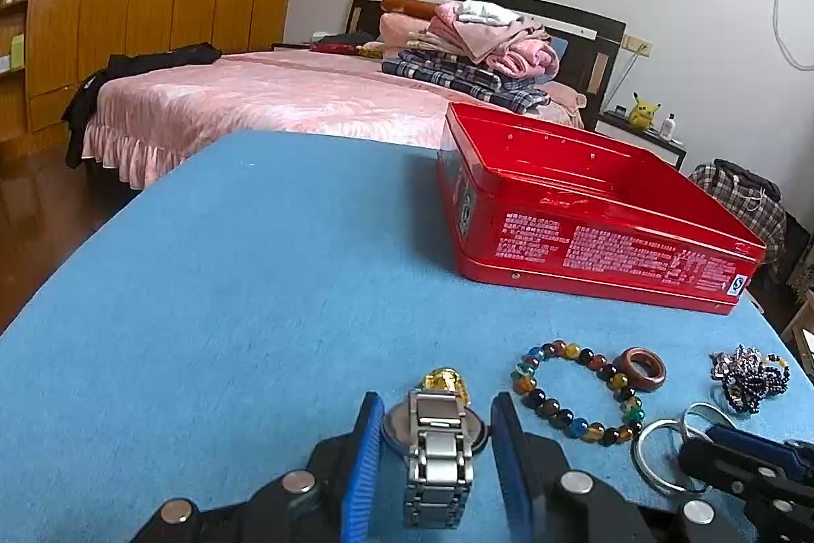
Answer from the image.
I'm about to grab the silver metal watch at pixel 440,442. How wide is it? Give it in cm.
1.6 centimetres
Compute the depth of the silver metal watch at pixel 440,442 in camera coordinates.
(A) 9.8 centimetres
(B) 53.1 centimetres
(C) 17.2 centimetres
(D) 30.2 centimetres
A
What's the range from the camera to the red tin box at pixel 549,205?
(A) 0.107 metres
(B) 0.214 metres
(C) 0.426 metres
B
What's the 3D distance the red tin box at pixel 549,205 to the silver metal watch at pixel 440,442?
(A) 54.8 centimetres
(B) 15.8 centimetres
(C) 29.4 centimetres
B
